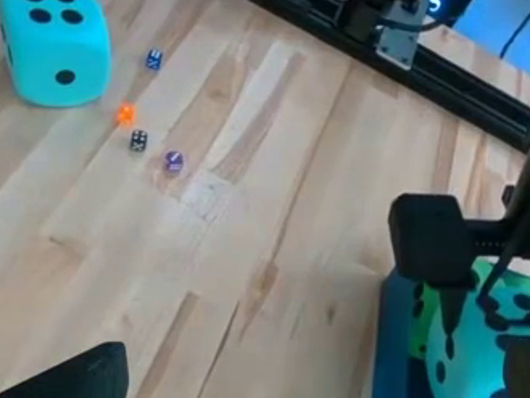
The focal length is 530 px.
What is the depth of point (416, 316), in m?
0.453
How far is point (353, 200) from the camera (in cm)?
56.6
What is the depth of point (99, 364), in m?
0.092
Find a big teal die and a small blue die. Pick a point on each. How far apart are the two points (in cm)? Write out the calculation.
Big teal die: pixel (50, 21), depth ≈ 43.0 cm
Small blue die: pixel (155, 57), depth ≈ 55.8 cm
Difference in the image plane ≈ 6.1 cm
Depth difference = 55.8 - 43.0 = 12.8 cm
Straight-line distance = √(difference in the image plane² + depth difference²) = √(6.1² + 12.8²) = 14.2 cm
